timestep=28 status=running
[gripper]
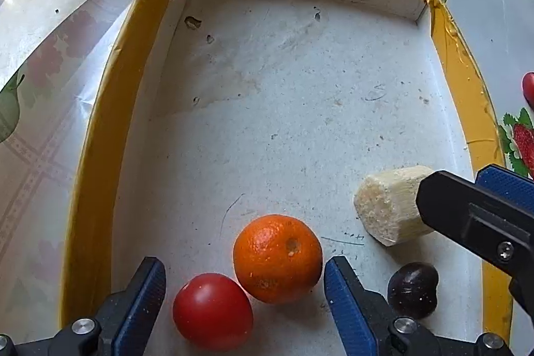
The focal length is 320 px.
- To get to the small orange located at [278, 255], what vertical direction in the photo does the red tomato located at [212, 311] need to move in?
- up
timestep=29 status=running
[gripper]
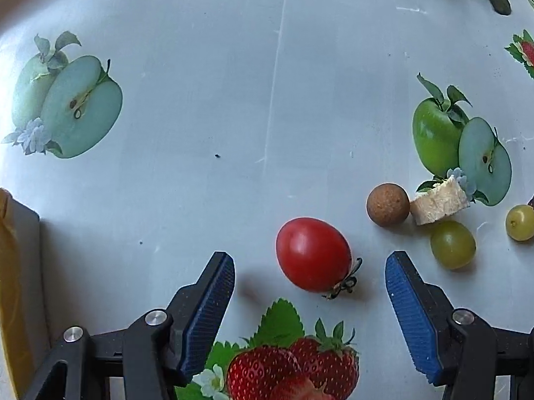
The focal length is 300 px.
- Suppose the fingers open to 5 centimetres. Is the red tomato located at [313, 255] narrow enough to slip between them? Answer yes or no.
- yes
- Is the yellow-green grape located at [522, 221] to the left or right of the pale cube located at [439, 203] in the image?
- right
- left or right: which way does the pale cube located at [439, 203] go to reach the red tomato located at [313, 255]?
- left
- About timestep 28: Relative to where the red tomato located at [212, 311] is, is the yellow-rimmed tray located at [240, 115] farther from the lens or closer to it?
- farther
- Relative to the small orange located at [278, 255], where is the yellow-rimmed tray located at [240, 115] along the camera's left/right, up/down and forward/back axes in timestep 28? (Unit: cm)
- left by 1.4 centimetres / up by 6.1 centimetres / forward by 5.3 centimetres
